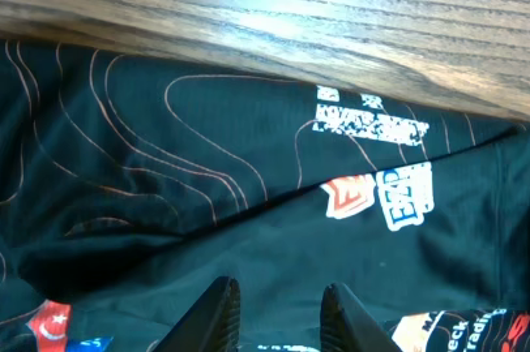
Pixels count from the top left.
tool tip to the dark garment near [155, 163], distance please
Measure in cm.
=> Around 9.4 cm
